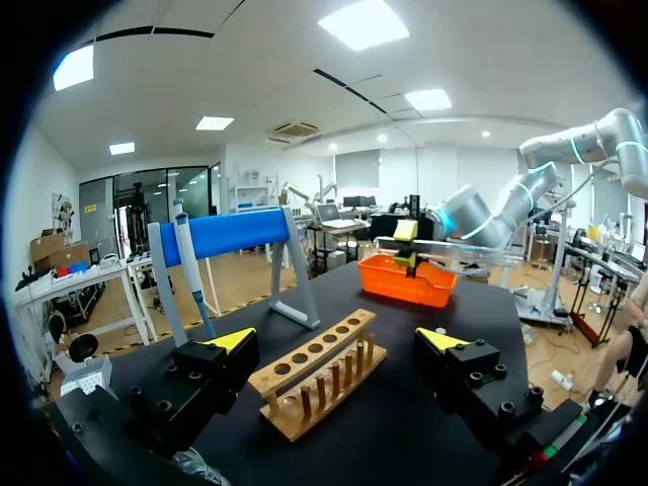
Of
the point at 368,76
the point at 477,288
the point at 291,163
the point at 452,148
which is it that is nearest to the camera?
the point at 477,288

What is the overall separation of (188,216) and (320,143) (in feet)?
12.809

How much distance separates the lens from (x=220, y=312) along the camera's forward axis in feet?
5.917

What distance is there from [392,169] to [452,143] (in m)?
1.808

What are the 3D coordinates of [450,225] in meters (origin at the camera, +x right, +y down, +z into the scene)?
(0.268, -0.066, 0.447)

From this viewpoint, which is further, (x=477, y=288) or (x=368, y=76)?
(x=368, y=76)

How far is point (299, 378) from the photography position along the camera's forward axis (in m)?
0.317

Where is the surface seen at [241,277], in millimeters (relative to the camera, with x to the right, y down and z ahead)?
(-1376, 361, 2958)

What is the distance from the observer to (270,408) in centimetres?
22.3

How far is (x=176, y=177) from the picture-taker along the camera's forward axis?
4222 mm

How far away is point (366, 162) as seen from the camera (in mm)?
5759

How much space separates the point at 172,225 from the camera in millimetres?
267

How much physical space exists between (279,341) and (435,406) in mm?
328

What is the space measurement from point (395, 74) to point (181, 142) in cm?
419.8

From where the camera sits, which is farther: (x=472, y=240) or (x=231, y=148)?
(x=231, y=148)

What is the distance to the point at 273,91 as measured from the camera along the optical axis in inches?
86.51

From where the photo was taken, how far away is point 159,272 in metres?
0.238

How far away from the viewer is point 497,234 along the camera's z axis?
1.279 feet

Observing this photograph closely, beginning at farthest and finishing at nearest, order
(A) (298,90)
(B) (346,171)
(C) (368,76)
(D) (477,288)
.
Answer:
(B) (346,171)
(A) (298,90)
(C) (368,76)
(D) (477,288)

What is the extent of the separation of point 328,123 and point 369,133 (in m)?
0.937

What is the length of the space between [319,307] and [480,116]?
3918 millimetres

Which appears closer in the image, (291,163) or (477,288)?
(477,288)

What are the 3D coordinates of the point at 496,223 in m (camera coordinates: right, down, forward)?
(0.376, -0.070, 0.394)
